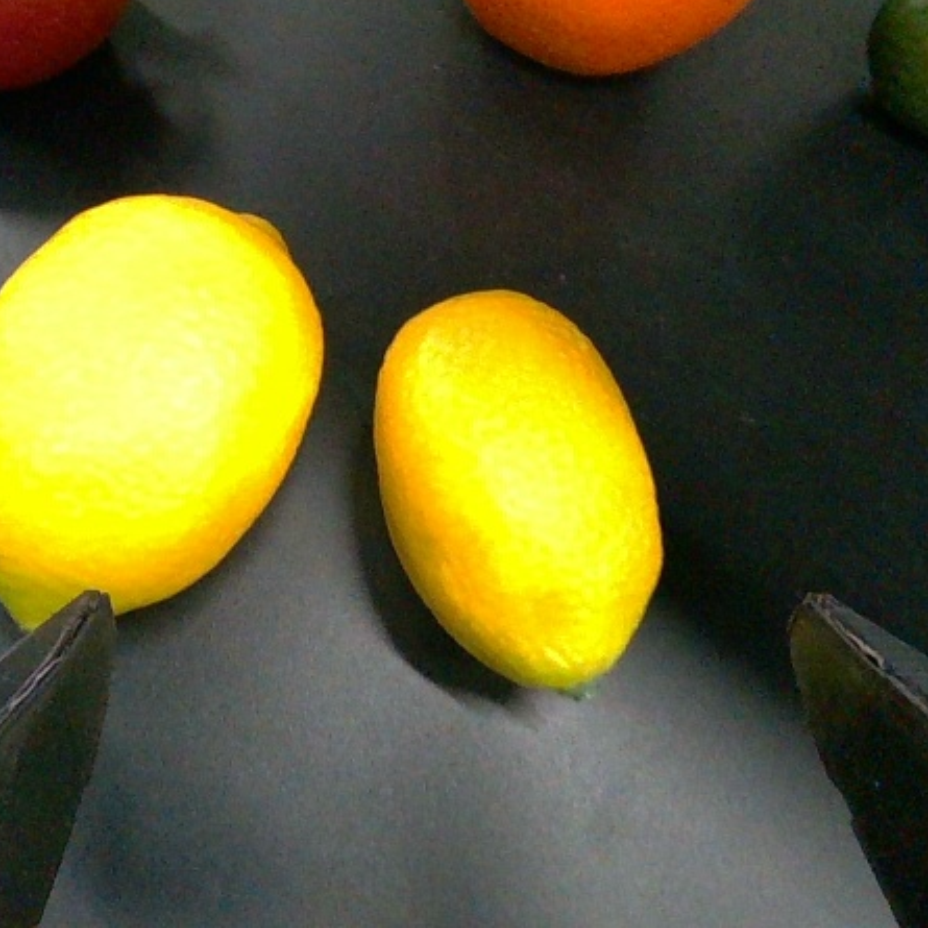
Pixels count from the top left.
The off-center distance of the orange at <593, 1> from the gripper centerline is five centimetres to the right.
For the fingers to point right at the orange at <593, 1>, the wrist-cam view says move up.
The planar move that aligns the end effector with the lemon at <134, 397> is five centimetres to the left and one centimetre up.
